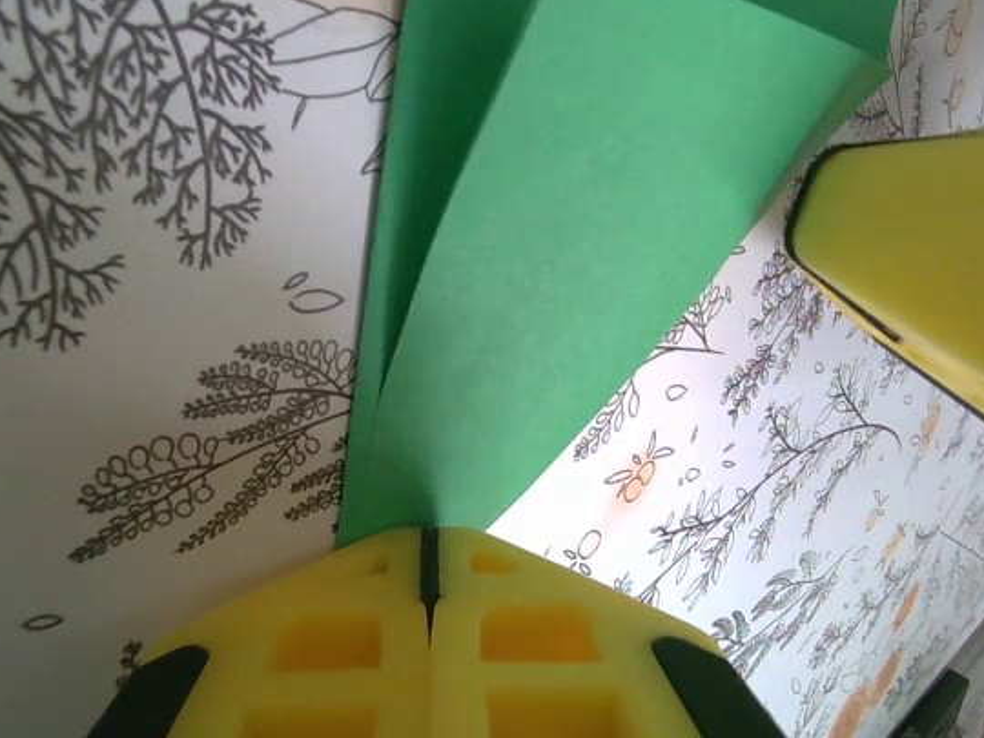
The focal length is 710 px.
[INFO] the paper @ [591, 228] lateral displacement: 2.1 centimeters to the right
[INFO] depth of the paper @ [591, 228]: 9.0 centimeters
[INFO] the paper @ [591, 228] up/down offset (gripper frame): 4.1 centimeters up
